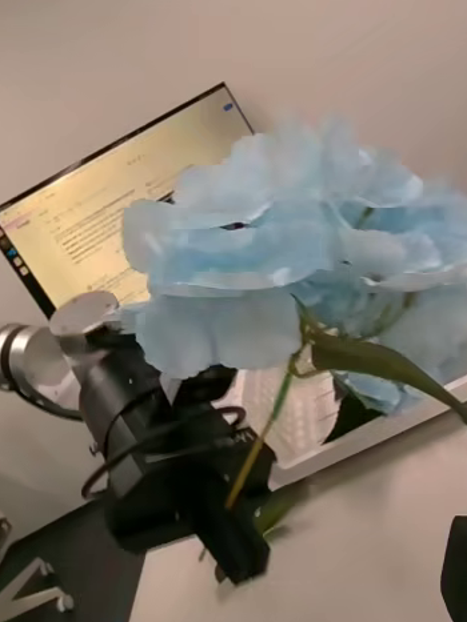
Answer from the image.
### Where along the depth axis is pixel column 55, row 525, counting from the camera, in meters?
2.94 m

### please estimate depth for pixel column 27, row 536
Give it in meters.
3.03 m

### Looking at this photo, what's the depth of pixel column 94, row 272, in meters?
1.94 m

### Is the separation between pixel column 114, row 125 and the camera under 3 m?
yes

### Distance of pixel column 147, row 9 from the lens, in meters?
1.93 m

